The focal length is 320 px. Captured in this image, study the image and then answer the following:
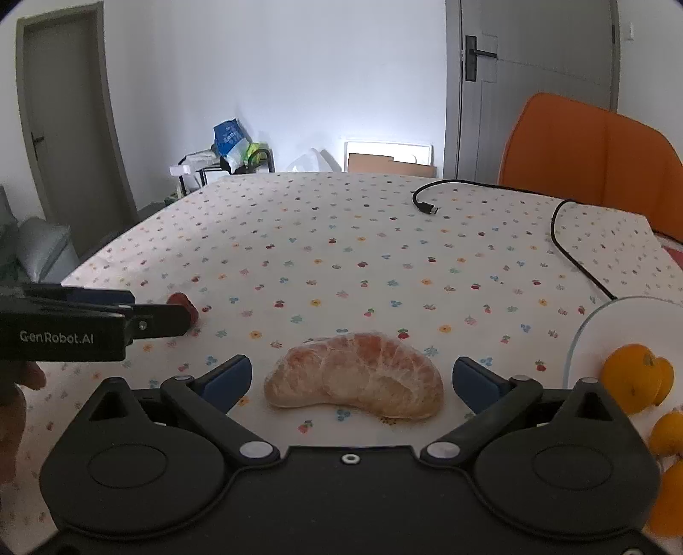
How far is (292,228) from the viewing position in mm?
310

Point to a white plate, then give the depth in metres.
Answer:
(615, 316), 0.138 metres

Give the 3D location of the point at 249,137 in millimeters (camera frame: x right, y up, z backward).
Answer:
(-615, 881, -1734)

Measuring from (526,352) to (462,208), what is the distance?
20.7 centimetres

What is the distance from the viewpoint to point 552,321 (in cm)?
18.7

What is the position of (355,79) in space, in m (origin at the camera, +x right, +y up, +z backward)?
(0.021, 1.020, -1.374)

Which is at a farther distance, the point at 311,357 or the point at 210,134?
the point at 210,134

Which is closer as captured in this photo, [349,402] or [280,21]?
[349,402]

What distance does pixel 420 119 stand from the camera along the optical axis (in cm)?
140.0

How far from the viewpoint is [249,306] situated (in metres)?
0.219

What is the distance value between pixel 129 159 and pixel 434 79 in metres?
2.290

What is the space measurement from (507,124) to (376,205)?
132.2 cm

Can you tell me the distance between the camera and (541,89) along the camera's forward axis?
3.543 ft

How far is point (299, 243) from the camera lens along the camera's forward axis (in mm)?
284

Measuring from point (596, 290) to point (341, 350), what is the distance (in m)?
0.213

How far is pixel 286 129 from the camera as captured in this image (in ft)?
5.383

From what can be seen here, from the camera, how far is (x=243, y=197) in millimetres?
403

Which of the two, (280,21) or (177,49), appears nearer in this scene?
(280,21)
